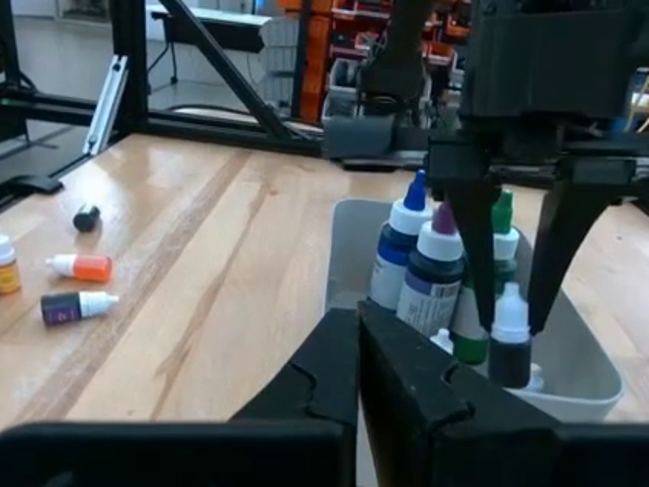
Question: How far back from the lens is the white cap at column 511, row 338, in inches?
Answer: 9.1 in

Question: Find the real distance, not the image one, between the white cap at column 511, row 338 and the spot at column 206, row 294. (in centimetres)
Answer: 23.4 cm

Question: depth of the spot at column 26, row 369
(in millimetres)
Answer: 291 mm

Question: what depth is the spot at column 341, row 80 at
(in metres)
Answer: 2.176 m

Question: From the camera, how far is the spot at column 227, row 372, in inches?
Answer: 12.3 in

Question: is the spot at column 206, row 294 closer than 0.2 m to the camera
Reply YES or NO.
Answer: NO

